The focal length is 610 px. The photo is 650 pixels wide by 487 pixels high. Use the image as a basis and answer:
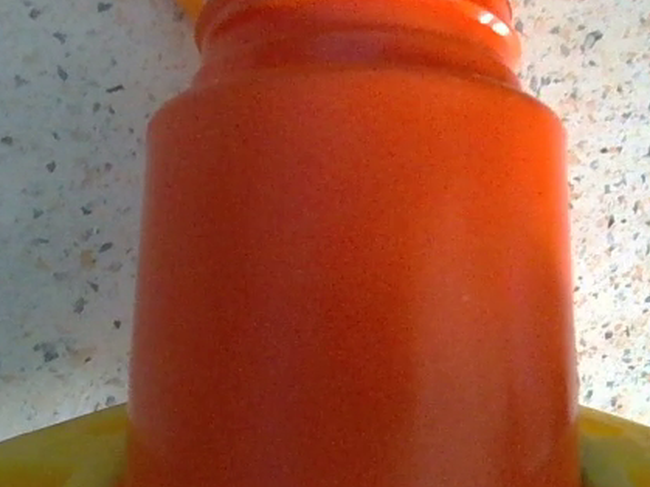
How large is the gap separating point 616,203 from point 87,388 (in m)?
0.14

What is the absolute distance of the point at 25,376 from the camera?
0.12m

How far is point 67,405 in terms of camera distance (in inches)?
4.81

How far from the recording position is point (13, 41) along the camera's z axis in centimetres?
10.7

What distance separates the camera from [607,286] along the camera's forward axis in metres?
0.16

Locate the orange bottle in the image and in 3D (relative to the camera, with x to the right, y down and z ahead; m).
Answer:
(354, 272), at (0.003, 0.002, 0.053)

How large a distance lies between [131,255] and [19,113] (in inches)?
1.30

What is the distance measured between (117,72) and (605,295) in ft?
0.44

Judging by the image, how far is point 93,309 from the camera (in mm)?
120

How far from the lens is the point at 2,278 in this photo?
0.11 metres

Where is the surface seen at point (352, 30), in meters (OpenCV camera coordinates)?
(0.003, -0.022, 0.060)

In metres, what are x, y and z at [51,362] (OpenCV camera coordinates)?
(-0.053, 0.023, 0.120)

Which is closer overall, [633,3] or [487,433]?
[487,433]

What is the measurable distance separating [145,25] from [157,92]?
0.50 inches

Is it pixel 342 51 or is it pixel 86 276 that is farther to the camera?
pixel 86 276

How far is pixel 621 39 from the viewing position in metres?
0.15

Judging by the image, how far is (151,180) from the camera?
6.5 centimetres

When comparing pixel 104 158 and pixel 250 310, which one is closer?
pixel 250 310
